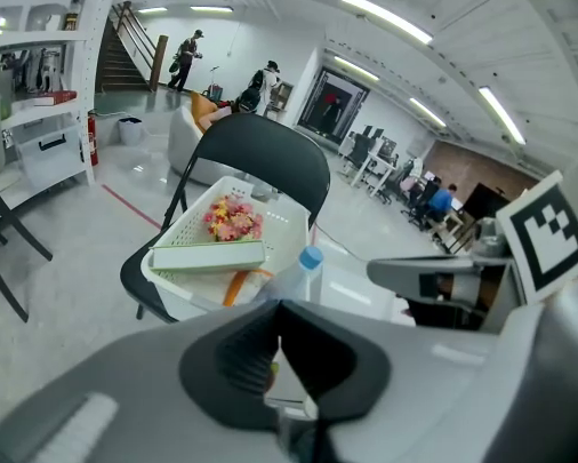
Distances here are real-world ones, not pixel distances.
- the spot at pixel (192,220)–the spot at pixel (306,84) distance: 16.8 feet
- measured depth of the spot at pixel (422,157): 16.1 feet
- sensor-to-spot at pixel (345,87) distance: 14.5 feet
